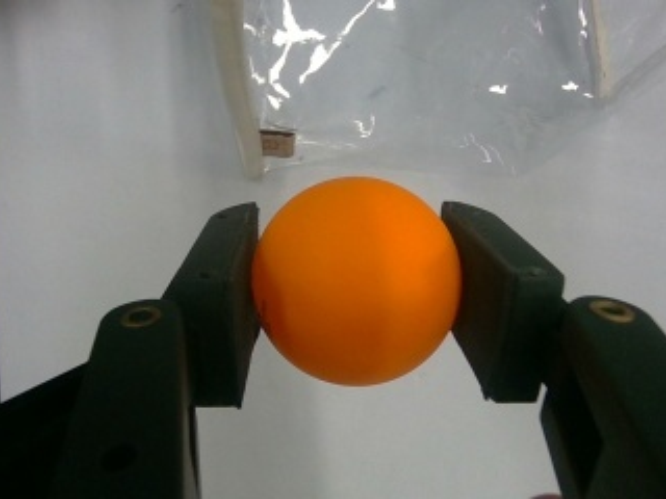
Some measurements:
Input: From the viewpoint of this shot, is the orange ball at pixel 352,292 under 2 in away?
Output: no
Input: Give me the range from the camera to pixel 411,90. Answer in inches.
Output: 11.3 in
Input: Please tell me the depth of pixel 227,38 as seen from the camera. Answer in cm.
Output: 14.8 cm
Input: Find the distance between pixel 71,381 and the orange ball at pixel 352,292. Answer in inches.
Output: 1.8 in
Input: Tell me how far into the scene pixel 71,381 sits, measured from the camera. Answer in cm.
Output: 6.8 cm
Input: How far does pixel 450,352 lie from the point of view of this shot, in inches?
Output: 10.6 in
